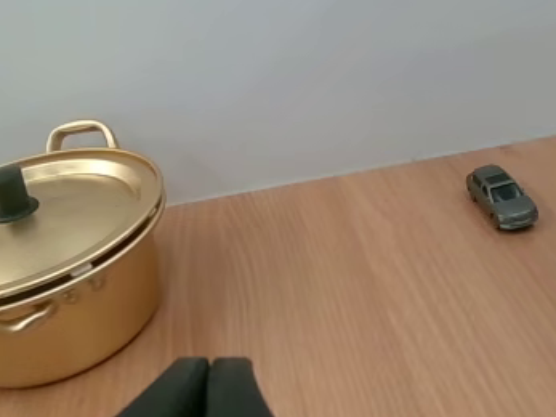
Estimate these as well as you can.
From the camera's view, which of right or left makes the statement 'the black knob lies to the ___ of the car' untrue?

right

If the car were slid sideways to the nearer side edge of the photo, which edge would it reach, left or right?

right

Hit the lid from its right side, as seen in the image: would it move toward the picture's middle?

no

